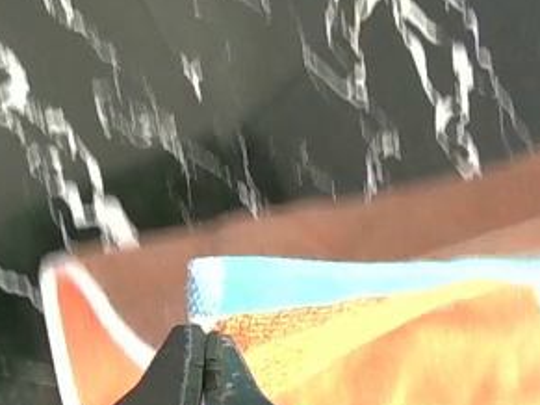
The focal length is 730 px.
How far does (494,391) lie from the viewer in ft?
1.190

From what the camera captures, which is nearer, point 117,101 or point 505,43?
point 117,101

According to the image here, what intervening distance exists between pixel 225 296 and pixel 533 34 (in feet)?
1.191

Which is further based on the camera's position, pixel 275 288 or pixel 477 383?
pixel 477 383

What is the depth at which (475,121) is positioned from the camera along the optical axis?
0.409 m

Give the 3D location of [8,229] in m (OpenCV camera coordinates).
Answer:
(-0.106, 0.011, 0.286)

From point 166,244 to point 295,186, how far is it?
72 mm

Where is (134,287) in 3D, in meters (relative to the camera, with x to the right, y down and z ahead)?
(-0.057, 0.035, 0.299)

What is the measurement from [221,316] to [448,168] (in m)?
0.271

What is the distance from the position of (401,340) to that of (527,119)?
0.159 meters

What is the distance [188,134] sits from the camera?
13.08 inches

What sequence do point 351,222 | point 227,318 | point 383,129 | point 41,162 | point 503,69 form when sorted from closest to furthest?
1. point 227,318
2. point 41,162
3. point 351,222
4. point 383,129
5. point 503,69

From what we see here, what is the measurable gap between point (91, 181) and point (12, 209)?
3.6 centimetres

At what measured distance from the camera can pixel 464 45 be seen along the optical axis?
1.378 feet

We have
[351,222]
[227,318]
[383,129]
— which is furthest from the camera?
[383,129]

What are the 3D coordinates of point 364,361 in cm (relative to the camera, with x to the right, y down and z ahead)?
(4.4, 7.4, 33.6)

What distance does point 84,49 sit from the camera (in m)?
0.322

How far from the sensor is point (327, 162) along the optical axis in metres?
0.360

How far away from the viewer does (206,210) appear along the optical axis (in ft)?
1.069

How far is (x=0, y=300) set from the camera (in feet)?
0.910

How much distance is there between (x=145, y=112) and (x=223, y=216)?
0.058 m

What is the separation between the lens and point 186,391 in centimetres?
10.5

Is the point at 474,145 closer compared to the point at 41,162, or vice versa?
the point at 41,162
